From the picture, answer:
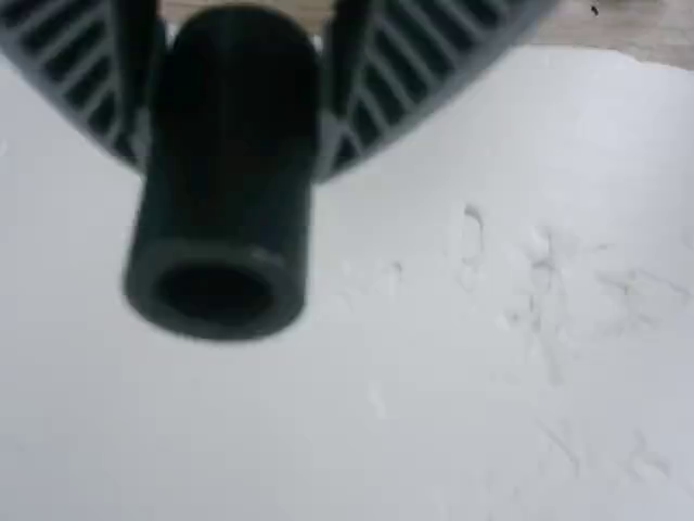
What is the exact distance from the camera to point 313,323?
233 millimetres

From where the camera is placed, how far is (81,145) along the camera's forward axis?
8.67 inches

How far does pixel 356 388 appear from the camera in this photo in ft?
0.781

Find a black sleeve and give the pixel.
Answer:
(222, 217)

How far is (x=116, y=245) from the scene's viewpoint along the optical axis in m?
0.226
